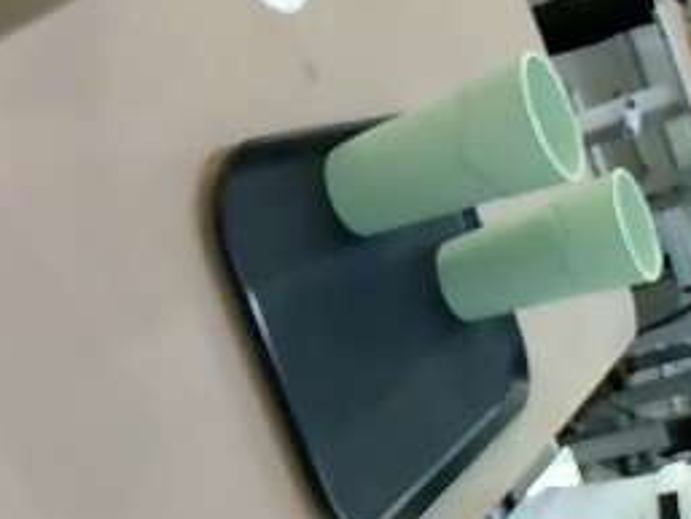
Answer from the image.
**What is the range offset of pixel column 270, row 108 behind pixel column 240, row 388? Tell me briefly.**
106 mm.

**What depth does the camera see pixel column 514, row 248 at? Tell me briefly.**
Somewhere near 720 mm.

**Give the depth of pixel column 665, row 350 relative to the camera. Tell me briefly.**
Somewhere near 2585 mm.

**Need depth of pixel column 576, row 310 from the camera. Tell me briefly.**
Maybe 1013 mm.

**Looking at this photo, what's the depth of pixel column 617, row 256? Tell me briefly.**
679 mm.

**So how far away from us is pixel column 111, row 337 in this picture? Tell me briefly.**
Approximately 468 mm.

**Measure the straight-line distance from pixel column 270, row 108 to pixel column 111, row 337. Answer in a sentence.**
They're about 230 mm apart.

**Compute the norm of the vector from pixel column 617, row 256 to pixel column 240, row 388. Tell me briefly.**
Straight line: 298 mm.

